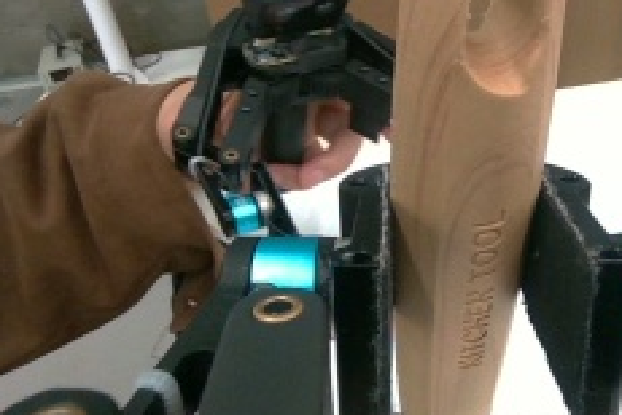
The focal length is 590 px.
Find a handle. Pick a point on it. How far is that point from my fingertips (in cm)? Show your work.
Where the fingertips would meet: at (444, 225), depth: about 11.2 cm
Handle: at (475, 138), depth: about 8.1 cm
Forward = object depth - fingertip depth = 8.1 - 11.2 = -3.1 cm
Right of the fingertips: about 0.2 cm
Down from the fingertips: about -1.4 cm
Distance = sqrt(forward^2 + right^2 + down^2) = sqrt((-3.1)^2 + 0.2^2 + (-1.4)^2) = 3.4 cm
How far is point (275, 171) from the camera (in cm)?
32.2
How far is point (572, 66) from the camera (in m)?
2.001
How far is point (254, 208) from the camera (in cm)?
22.5
